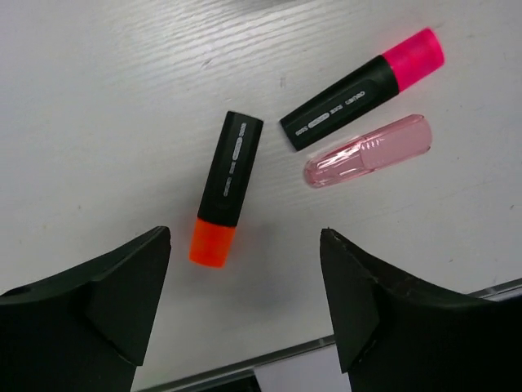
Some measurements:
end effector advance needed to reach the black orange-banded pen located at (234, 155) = 7 cm
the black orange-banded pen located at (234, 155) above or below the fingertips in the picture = above
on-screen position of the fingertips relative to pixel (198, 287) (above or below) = above
